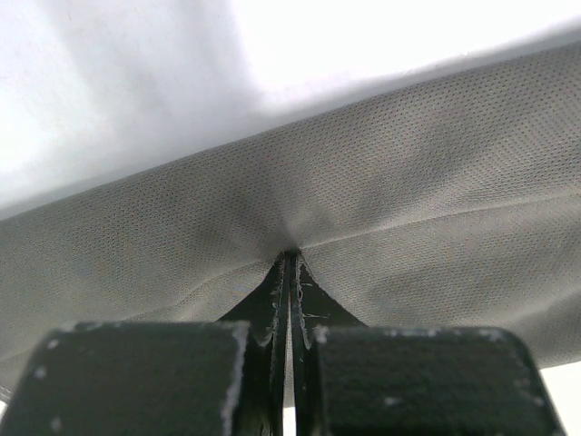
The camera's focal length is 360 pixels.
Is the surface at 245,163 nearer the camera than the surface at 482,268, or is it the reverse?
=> The surface at 245,163
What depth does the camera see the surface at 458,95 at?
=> 11.1 cm
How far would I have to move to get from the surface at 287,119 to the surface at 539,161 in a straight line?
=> 8.6 cm
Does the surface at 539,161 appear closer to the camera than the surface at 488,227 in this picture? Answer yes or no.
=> Yes
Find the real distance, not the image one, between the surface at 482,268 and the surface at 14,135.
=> 18.3 cm
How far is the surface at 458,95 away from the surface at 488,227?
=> 5.6 cm
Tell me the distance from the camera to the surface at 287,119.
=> 11.8 cm
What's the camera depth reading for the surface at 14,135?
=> 12.1 cm
